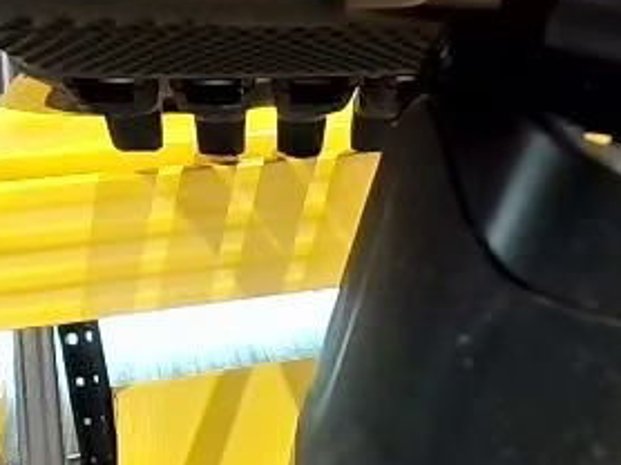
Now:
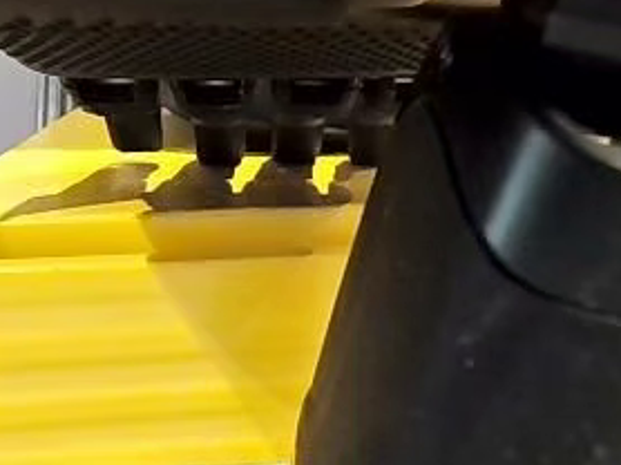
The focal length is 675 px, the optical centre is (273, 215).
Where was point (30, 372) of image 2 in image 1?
[59, 249]
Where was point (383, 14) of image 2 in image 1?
on the gripper
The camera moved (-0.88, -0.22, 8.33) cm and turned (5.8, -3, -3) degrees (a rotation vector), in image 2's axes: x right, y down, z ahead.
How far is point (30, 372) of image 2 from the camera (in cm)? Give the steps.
Match in image 1: (59, 249)
Lens distortion: small
With the camera's turn undone = (59, 249) rotated by (-5.8, 3, 3) degrees = (92, 307)
Parallax in y = 307 − 372 = -65 px
Pixels from centre = 307 − 215 = 92 px
Depth = (focal length × move down − pixels from centre × move ahead) ÷ parallax = (675 × (-0.22) − 92 × 8.33) ÷ (-65) = (-148.5 − 766.36) ÷ (-65) = -914.86 ÷ (-65) = 14.1 cm
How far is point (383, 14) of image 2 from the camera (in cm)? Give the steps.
Match in image 1: it moves with the camera, so can't triangulate
Depth ≈ 7.0 cm
